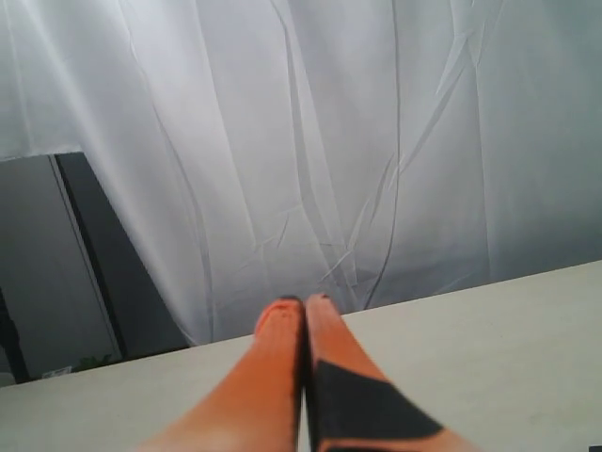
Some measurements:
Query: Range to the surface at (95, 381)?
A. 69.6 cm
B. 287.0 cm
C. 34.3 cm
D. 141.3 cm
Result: A
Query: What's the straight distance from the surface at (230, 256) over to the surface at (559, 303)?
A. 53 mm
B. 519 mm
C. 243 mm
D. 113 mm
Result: B
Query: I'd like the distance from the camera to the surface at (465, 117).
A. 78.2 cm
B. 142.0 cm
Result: A
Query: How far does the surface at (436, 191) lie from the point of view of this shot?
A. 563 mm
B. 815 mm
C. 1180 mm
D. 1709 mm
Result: B
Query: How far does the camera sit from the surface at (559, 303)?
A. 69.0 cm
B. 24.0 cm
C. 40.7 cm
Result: A
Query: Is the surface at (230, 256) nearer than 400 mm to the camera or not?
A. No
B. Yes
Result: A
